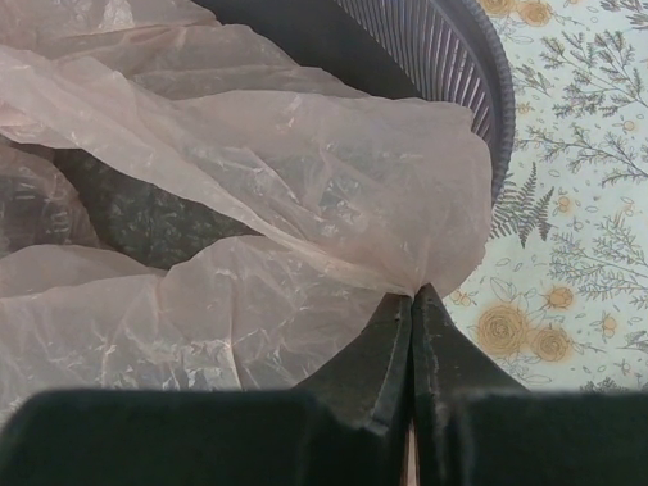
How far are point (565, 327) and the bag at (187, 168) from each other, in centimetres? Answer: approximately 36.4 cm
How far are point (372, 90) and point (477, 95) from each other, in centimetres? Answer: approximately 11.4 cm
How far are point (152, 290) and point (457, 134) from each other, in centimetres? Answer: approximately 10.6 cm
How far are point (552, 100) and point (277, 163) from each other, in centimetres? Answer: approximately 39.6 cm
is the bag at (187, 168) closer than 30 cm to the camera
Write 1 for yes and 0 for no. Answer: 1
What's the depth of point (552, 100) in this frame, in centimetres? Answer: approximately 47.3 cm
